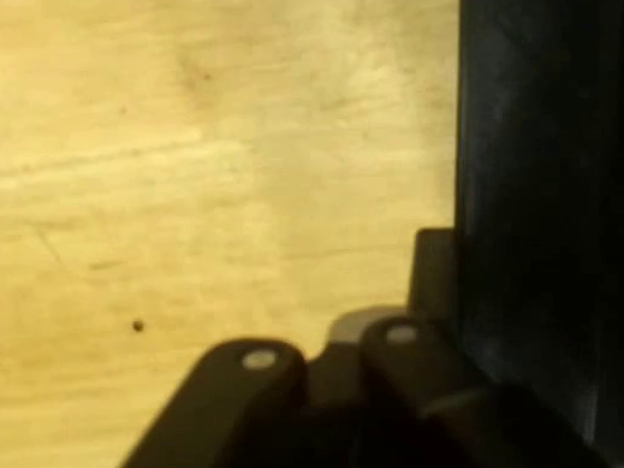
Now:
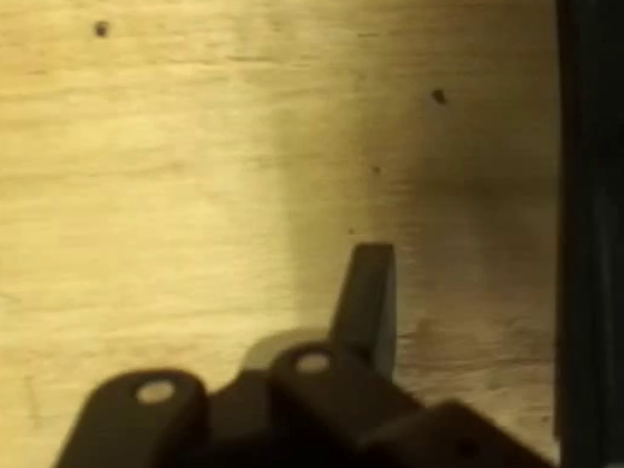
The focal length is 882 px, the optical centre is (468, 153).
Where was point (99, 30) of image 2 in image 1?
[136, 327]
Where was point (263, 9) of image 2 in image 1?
[262, 304]
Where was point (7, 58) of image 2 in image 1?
[73, 349]
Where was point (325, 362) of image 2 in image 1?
on the gripper
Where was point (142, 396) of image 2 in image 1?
on the gripper
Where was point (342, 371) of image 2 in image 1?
on the gripper
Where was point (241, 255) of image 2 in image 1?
out of view
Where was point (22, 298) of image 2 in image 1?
out of view
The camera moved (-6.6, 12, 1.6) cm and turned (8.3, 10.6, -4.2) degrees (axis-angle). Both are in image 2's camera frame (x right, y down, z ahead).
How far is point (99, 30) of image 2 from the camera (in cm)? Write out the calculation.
Match in image 1: (136, 327)
Lens distortion: small
Without the rotation = (136, 327) rotated by (-8.3, -10.6, 4.2) degrees = (-105, 454)
Parallax in y = 454 - 30 = 424 px
Pixels from centre = 454 - 153 = 301 px
Depth = (focal length * move down - pixels from centre * move ahead) / parallax = (882 * 12 - 301 * 1.6) / 424 = (10584 - 481.6) / 424 = 10102.4 / 424 = 23.8 cm
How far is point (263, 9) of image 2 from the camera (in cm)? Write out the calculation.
Match in image 1: (262, 304)
Lens distortion: small
Without the rotation = (262, 304) rotated by (-8.3, -10.6, 4.2) degrees = (51, 431)
Parallax in y = 431 - 9 = 422 px
Pixels from centre = 431 - 153 = 278 px
Depth = (focal length * move down - pixels from centre * move ahead) / parallax = (882 * 12 - 278 * 1.6) / 422 = (10584 - 444.8) / 422 = 10139.2 / 422 = 24.0 cm
